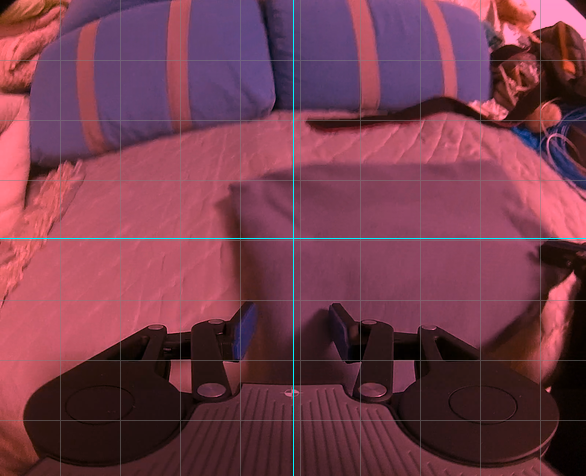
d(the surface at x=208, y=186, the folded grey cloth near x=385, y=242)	10.1in
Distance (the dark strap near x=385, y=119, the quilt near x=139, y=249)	19.5in
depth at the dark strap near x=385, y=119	19.2in
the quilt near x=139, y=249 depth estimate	10.7in
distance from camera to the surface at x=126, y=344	3.0in
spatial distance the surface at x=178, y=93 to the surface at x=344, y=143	13.3in
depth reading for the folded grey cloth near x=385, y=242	7.4in
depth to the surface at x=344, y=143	17.1in
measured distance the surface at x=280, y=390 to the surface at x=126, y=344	2.2in
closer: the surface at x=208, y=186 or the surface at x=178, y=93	the surface at x=208, y=186
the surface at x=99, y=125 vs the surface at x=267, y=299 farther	the surface at x=99, y=125
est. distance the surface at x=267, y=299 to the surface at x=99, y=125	21.4in
